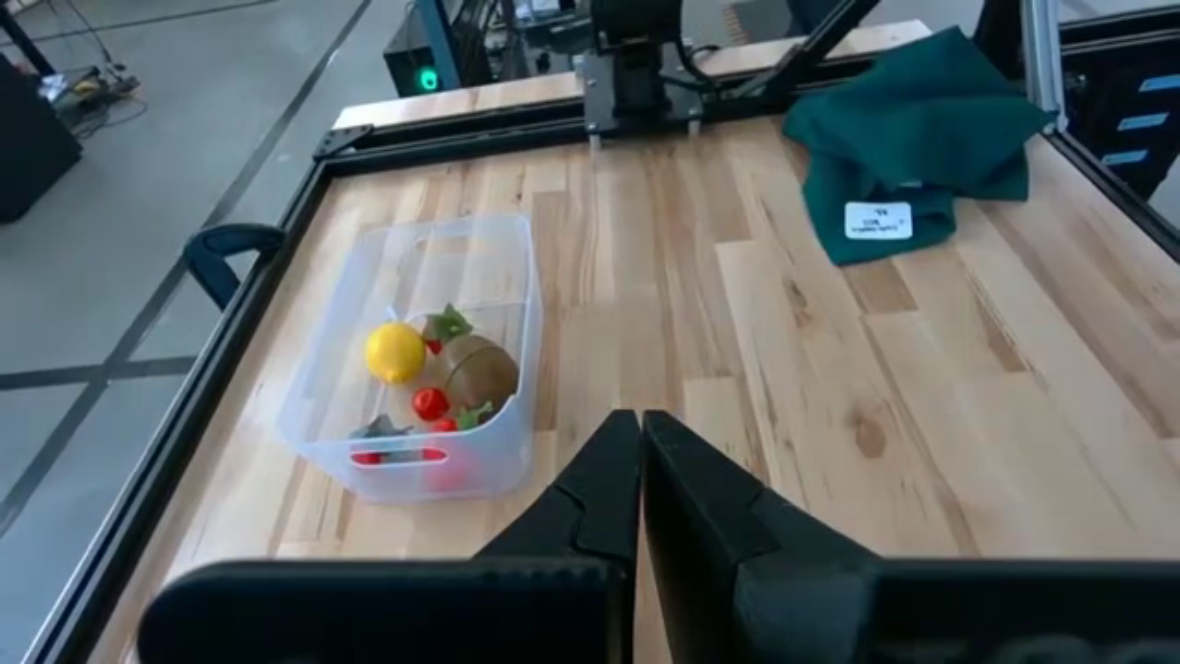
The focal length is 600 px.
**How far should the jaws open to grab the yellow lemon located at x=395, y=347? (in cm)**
4.0 cm

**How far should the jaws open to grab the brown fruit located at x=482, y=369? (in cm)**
5.1 cm

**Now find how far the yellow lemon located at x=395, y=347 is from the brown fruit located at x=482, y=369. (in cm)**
6.9 cm

